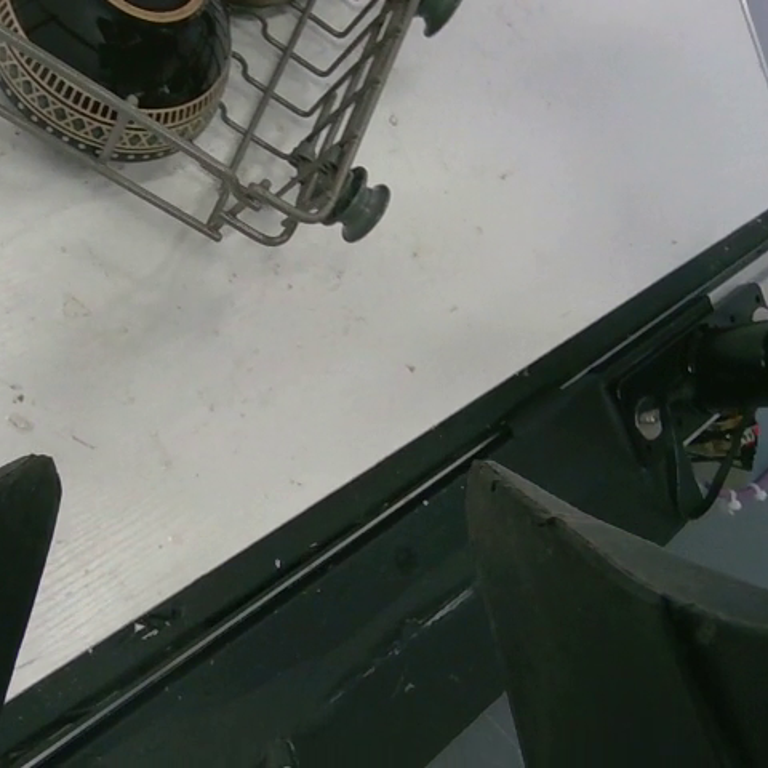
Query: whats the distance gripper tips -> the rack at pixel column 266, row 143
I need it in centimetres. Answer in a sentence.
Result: The straight-line distance between the gripper tips and the rack is 26.9cm.
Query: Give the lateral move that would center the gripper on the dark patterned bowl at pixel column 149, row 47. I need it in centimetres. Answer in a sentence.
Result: Centering the tool tip on the dark patterned bowl calls for a sideways translation of 5.2cm left.
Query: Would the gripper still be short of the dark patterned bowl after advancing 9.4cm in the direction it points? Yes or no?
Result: yes
